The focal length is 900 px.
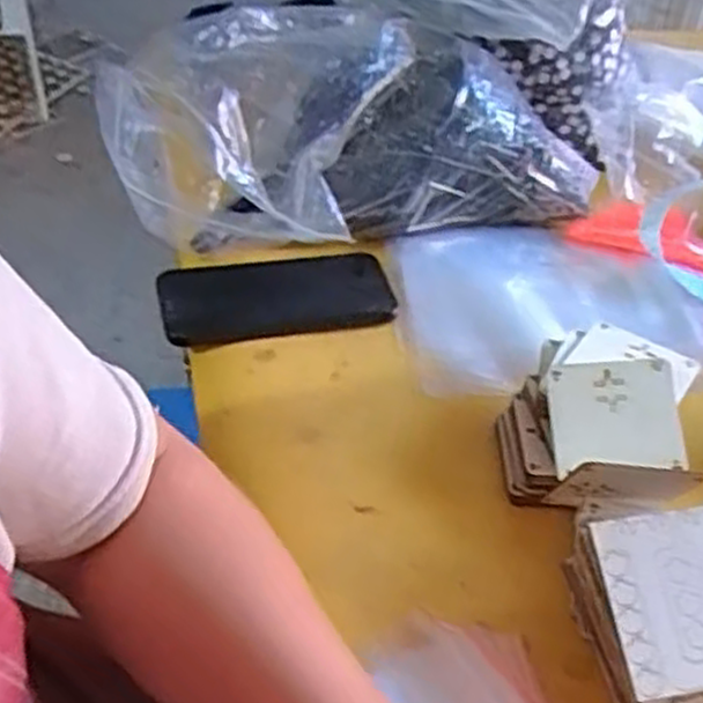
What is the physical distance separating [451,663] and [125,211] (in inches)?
81.23

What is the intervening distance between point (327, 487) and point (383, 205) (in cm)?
26.2

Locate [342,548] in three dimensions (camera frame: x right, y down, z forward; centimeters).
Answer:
(-0.5, 11.4, 51.3)

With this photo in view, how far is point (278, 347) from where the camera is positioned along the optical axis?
63.9cm

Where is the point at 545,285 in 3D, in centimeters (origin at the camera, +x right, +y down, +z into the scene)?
(15.5, -5.2, 71.5)

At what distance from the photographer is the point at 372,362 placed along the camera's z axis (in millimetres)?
634

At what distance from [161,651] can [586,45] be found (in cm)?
62.4

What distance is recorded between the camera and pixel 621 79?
81.0cm

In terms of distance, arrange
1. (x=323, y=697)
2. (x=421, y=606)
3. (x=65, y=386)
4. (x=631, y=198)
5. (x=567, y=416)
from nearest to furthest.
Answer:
(x=323, y=697), (x=65, y=386), (x=421, y=606), (x=567, y=416), (x=631, y=198)

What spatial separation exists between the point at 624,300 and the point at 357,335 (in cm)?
21.9

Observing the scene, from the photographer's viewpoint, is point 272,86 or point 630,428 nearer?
point 630,428

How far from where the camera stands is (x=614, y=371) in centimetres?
52.7

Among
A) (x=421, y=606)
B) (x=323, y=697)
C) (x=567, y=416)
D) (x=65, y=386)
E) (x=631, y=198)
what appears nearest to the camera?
(x=323, y=697)

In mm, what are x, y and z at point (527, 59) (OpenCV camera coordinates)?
(149, -242, 768)

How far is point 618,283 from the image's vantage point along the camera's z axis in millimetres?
723

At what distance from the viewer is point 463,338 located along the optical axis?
0.663m

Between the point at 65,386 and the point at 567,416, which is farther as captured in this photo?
the point at 567,416

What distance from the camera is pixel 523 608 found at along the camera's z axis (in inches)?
18.77

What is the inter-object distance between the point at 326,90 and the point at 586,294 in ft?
0.821

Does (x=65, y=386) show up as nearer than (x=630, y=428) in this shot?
Yes

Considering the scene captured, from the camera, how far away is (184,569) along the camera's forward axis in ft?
1.184

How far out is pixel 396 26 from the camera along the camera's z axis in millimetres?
707

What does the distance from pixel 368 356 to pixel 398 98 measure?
0.754 feet
